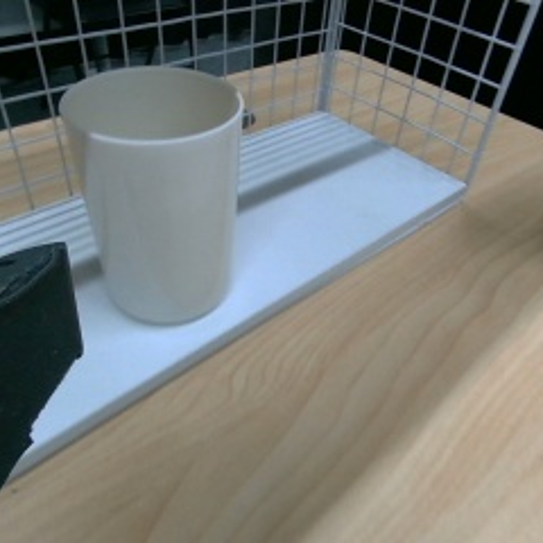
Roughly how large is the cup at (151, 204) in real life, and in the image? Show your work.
True size ≈ 11.8 cm
Edge pixels: (151, 66), (151, 322)
Size in pixels = 322 − 66 = 256 px
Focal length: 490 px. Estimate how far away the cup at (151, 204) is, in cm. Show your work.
Distance = focal length × true size / size in pixels = 490 × 11.8 / 256 = 22.6 cm
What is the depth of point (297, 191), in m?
0.348
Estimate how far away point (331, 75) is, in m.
0.436
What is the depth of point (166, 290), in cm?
22.6
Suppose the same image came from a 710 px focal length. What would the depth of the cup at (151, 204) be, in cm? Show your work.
Distance = focal length × true size / size in pixels = 710 × 11.8 / 256 = 32.7 cm
